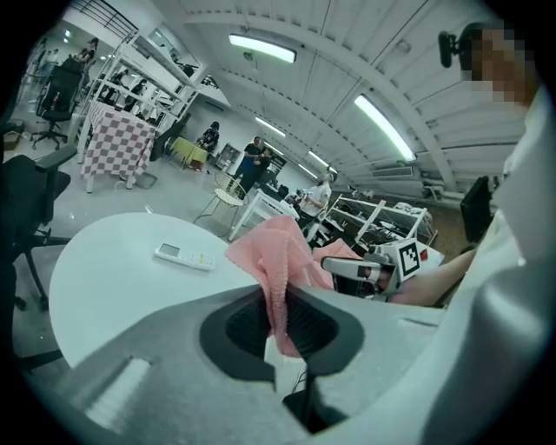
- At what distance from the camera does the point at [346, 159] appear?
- I'd say 3.25 m.
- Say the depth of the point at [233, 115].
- 3.71 m.
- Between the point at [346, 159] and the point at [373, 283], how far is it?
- About 3.98 m apart.
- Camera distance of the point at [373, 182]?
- Depth: 2.98 m.
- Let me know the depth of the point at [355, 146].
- It's 2.55 m away.
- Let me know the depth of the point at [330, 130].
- About 2.60 m from the camera.
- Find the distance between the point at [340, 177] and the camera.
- 3.93 m from the camera.
